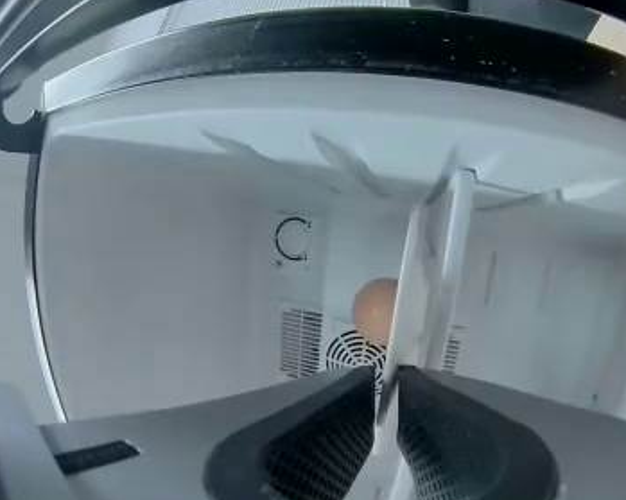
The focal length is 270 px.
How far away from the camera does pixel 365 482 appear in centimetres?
28.4

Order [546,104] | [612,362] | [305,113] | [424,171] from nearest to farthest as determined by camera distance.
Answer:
[546,104] → [305,113] → [424,171] → [612,362]

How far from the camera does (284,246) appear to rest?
29.8 cm

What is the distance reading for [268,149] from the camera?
10.0 cm

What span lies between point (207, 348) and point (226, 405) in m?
0.210

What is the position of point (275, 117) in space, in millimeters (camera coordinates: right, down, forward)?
(-12, -37, 73)

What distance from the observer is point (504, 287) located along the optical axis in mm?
218

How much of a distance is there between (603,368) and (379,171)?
301mm

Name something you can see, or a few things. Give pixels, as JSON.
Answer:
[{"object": "egg", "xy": [373, 305]}]

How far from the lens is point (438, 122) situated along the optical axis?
0.054m

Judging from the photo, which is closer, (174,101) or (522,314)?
(174,101)

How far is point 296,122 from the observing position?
2.89 inches

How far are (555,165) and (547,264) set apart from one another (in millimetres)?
213

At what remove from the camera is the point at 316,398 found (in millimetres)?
83

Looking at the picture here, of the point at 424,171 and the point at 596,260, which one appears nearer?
the point at 424,171

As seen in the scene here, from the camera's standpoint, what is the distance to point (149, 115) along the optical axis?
8.5 centimetres

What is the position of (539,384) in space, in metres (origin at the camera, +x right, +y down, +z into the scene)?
(0.232, 0.152, 0.210)

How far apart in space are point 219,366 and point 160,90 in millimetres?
268
